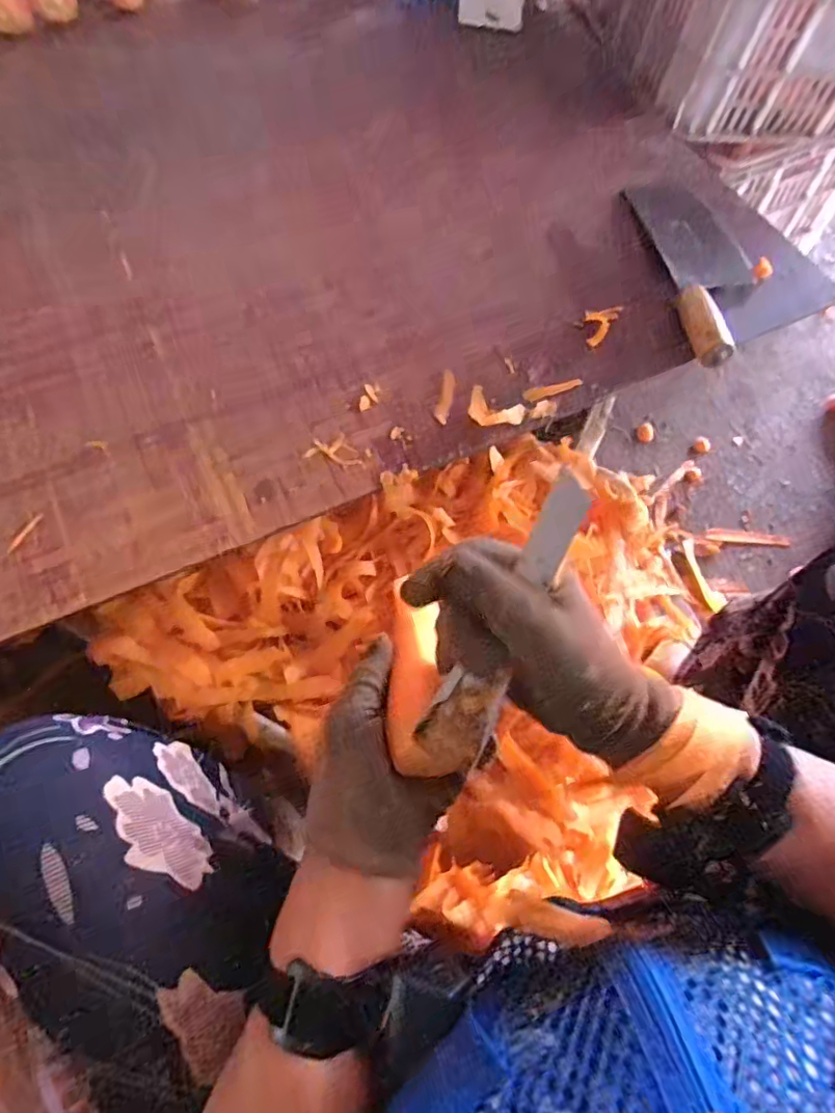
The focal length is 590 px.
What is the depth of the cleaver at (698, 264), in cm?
59.3
